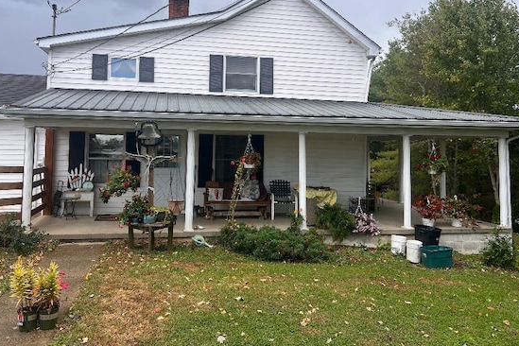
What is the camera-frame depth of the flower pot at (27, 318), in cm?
418.8
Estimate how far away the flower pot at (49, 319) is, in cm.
422.7
